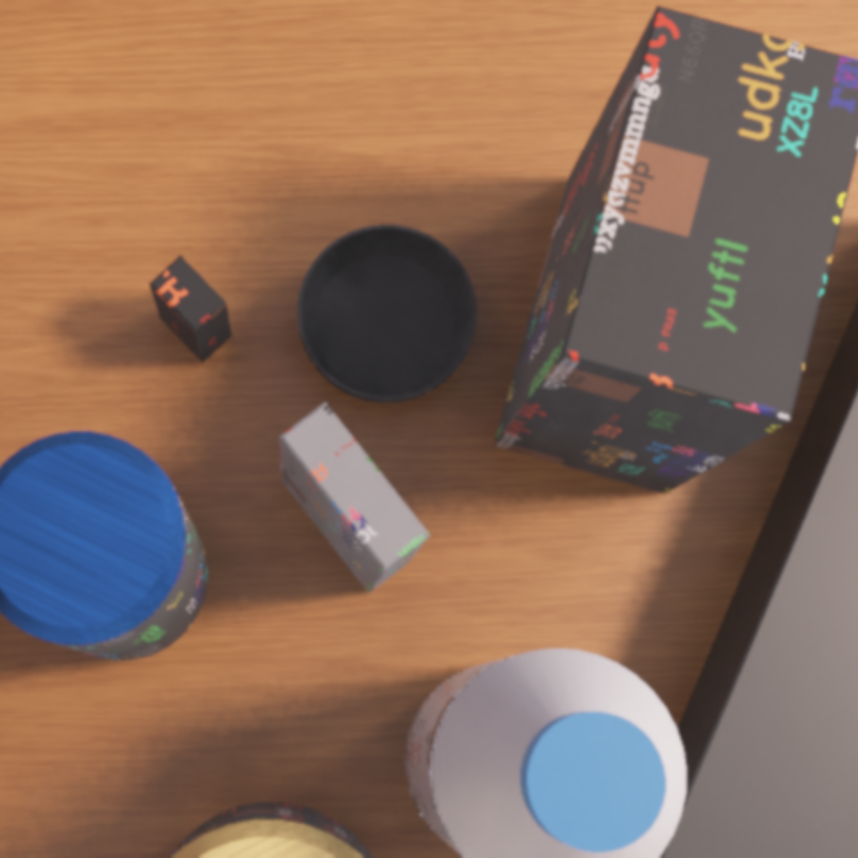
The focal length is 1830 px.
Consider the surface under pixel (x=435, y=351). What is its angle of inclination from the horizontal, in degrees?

1 deg

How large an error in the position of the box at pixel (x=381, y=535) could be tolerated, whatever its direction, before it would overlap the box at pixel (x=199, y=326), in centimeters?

4.6 cm

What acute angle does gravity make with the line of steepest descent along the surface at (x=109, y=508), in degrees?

90 deg

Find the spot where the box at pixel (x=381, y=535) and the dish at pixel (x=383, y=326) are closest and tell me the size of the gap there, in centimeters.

1.8 cm

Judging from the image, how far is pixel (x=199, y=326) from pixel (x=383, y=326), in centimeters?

7.5 cm

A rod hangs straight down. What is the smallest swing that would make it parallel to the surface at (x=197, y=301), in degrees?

90 deg

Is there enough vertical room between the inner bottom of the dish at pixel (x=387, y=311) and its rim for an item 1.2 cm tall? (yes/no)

yes

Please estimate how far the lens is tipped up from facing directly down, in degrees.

10 deg

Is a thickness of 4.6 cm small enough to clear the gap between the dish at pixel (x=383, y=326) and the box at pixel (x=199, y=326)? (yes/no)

no

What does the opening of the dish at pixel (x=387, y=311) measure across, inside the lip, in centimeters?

5.4 cm

